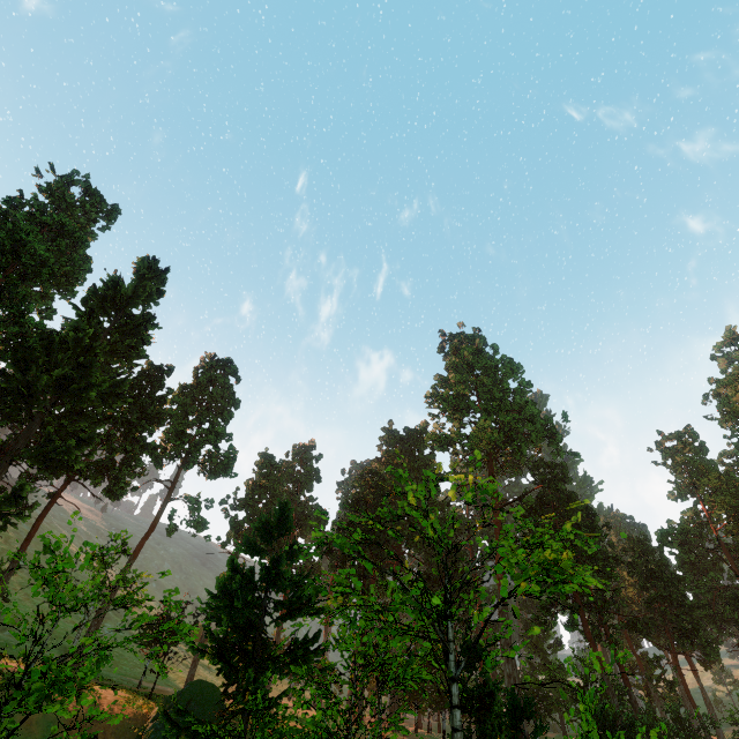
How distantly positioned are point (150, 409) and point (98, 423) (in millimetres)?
4529

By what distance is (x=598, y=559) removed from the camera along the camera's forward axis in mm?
41219

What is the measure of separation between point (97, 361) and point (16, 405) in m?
6.66

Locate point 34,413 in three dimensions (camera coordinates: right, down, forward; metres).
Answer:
(-26.23, 3.48, 28.89)

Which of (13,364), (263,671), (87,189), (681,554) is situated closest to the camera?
(263,671)

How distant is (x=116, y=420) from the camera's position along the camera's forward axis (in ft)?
104

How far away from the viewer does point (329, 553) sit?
131 feet

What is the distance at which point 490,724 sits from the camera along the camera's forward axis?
1927cm

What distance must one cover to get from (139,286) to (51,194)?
42.7 ft

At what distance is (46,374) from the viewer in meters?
27.3

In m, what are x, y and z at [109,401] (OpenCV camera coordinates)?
(-21.13, 2.58, 29.98)

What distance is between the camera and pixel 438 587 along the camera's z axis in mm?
47812

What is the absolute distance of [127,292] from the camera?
33656mm

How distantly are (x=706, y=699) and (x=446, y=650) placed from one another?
7001 cm

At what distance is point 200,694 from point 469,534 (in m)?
47.8

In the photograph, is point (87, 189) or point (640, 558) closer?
point (87, 189)

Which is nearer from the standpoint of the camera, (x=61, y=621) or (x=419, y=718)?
(x=61, y=621)

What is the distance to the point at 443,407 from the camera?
52.9 meters

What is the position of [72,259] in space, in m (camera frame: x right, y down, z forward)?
(-25.74, -9.55, 31.98)

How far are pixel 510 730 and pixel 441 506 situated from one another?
38.5m

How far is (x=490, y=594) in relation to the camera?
6369 centimetres

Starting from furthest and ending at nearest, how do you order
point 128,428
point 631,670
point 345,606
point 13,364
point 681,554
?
1. point 631,670
2. point 681,554
3. point 128,428
4. point 13,364
5. point 345,606

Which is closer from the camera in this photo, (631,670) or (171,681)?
(171,681)
